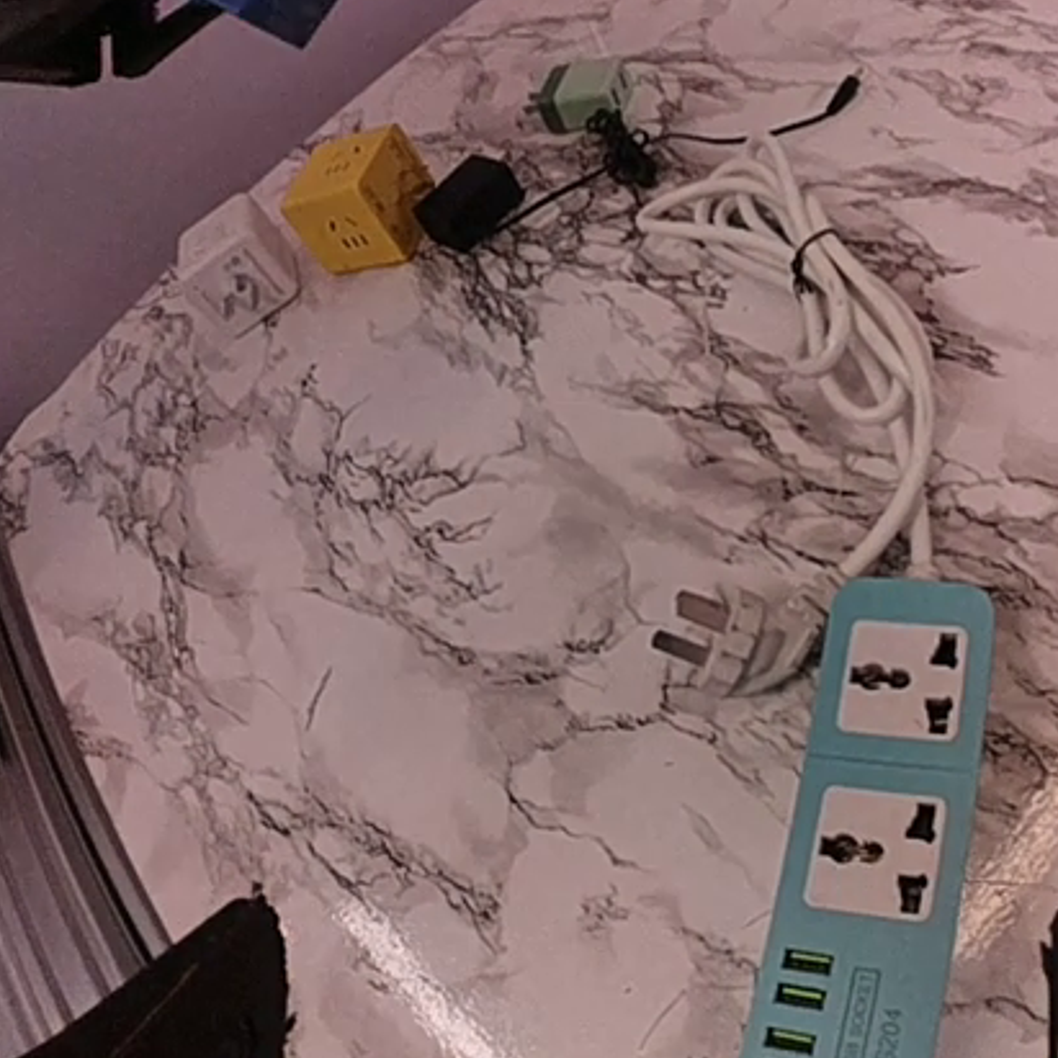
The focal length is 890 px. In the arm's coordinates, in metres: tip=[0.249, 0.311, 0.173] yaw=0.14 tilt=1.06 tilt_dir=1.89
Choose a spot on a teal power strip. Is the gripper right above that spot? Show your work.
Teal power strip: pixel (863, 933)
Where the gripper would land: (817, 989)
Error right in the image ≈ 0.013 m
Error up in the image ≈ 0.014 m
Image right, in the arm's axes = (cos(yaw), sin(yaw)) = (cos(0.14), sin(0.14)) = (0.990, 0.140)
Image up, in the arm's axes = (-sin(yaw), cos(yaw)) = (-0.140, 0.990)
Move = error right · image right + error up · image up = 0.013 · (0.990, 0.140) + 0.014 · (-0.140, 0.990) = (0.011, 0.016) m
Target = tip + move = (0.249, 0.311) + (0.011, 0.016) = (0.260, 0.327) m
Distance to move = √(0.011² + 0.016²) = 0.019 m
Lined up (within 0.02 m)? 0.019 < 0.02, so yes
